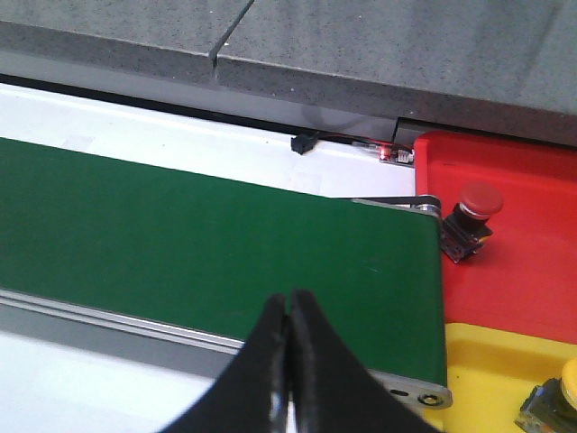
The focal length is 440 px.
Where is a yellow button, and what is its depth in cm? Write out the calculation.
Location: (566, 389)
Endpoints: (568, 361), (568, 402)
Size in the image = 402 - 361 = 41 px
Actual size ≈ 2.6 cm
Distance = focal length · actual size / size in the image = 440 · 2.6 / 41 = 27.9 cm
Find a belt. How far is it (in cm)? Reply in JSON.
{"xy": [207, 244], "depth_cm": 35.0}
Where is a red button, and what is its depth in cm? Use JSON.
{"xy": [476, 208], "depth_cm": 38.7}
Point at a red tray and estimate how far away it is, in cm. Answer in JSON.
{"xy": [515, 280], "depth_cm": 42.6}
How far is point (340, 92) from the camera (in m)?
0.50
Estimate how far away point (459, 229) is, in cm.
41.7
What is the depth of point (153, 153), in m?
0.53
